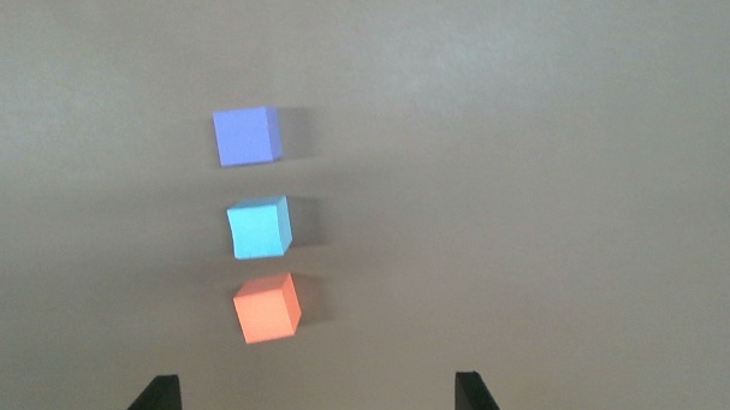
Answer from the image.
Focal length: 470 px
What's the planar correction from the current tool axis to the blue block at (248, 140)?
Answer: left: 0.098m and up: 0.097m
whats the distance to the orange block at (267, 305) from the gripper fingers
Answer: 0.411m
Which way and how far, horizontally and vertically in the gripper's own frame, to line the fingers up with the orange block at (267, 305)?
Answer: left: 0.084m and down: 0.100m
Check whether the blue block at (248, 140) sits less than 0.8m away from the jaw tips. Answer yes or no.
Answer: yes
